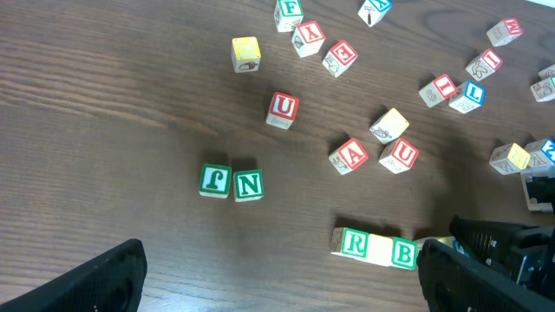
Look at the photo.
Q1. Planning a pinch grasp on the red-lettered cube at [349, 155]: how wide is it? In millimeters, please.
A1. approx. 39 mm

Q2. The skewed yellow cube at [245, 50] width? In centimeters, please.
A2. approx. 3.5 cm

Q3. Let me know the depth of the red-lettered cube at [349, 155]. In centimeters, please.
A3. approx. 33.1 cm

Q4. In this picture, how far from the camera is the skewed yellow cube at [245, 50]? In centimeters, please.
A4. approx. 33.9 cm

